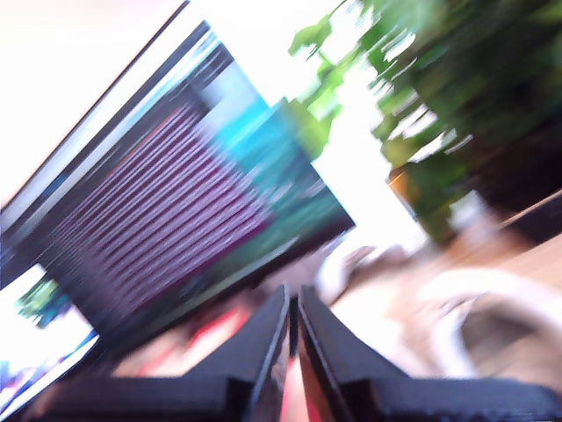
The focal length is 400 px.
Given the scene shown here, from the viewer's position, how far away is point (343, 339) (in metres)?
0.09

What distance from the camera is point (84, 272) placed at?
645mm

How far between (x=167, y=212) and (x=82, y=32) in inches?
10.64

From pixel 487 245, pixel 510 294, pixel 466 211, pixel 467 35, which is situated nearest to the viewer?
pixel 510 294

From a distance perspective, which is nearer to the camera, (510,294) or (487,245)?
(510,294)

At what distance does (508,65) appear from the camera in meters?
0.39

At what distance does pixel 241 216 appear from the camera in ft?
1.71

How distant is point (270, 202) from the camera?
0.50m

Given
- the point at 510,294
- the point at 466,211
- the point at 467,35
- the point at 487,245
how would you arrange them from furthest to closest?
1. the point at 466,211
2. the point at 487,245
3. the point at 467,35
4. the point at 510,294

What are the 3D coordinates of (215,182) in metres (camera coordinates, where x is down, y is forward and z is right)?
(-0.037, 0.518, -0.092)

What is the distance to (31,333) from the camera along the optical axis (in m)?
0.76

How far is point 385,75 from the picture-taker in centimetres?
43.1

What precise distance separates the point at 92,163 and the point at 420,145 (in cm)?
44.2

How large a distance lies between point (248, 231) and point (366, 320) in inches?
7.46

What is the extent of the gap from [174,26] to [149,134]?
13.7cm

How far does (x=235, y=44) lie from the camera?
47.5 cm

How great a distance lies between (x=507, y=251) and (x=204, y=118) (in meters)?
0.38

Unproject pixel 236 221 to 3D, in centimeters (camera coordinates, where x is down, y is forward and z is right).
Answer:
(1.5, 52.6, -6.5)

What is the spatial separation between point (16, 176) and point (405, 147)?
57.5cm

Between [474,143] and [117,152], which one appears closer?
[474,143]

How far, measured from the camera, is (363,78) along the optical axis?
1.469ft

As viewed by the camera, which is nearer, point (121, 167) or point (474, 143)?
point (474, 143)

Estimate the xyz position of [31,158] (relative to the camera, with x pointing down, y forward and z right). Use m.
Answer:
(-0.079, 0.605, -0.384)
